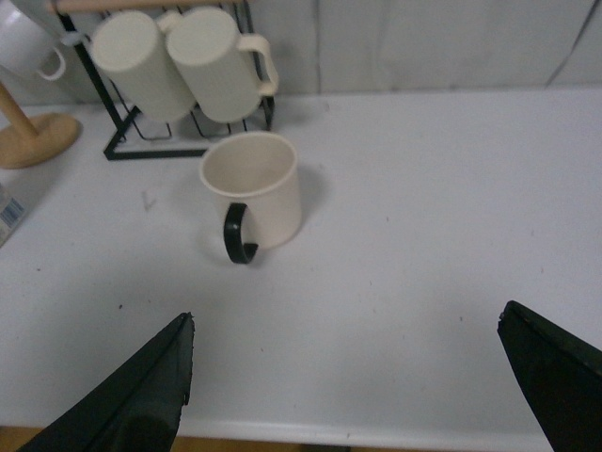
The depth of the cup @ (x=247, y=171) is 0.405 m.
In the real world, the longest dimension of the cup @ (x=247, y=171) is about 0.120 m.
A grasp on the cup @ (x=247, y=171) requires a jaw opening of about 0.078 m.
